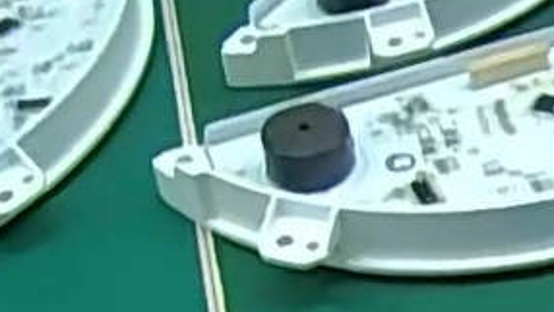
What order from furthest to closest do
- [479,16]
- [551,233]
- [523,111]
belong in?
[479,16] > [523,111] > [551,233]

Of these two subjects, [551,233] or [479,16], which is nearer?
[551,233]

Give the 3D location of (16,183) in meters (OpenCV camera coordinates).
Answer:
(-0.064, 0.007, 0.308)

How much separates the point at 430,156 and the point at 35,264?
102 mm

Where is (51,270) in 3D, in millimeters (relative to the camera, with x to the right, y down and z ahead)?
(-56, 28, 309)

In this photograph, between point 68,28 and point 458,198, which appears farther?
point 68,28

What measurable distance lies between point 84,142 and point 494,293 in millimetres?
115

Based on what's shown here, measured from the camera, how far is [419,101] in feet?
1.01

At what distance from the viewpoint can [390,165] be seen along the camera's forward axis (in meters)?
0.29

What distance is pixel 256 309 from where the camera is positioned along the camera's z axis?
0.929ft

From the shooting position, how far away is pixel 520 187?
27.8cm

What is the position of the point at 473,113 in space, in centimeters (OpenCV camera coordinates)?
(4.9, -1.1, 30.3)

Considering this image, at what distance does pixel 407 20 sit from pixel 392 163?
2.23 inches

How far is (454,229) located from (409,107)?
4.6 cm

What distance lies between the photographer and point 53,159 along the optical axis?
12.35 inches

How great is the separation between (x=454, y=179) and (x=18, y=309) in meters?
0.11

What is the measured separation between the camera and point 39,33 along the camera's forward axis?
0.36m

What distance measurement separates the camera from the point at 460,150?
293 mm

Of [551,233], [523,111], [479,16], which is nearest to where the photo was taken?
[551,233]

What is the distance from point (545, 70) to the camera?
1.019ft

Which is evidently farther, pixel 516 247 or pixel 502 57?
pixel 502 57

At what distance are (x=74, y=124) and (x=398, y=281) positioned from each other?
9.7 centimetres

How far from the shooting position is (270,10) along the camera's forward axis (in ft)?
1.15
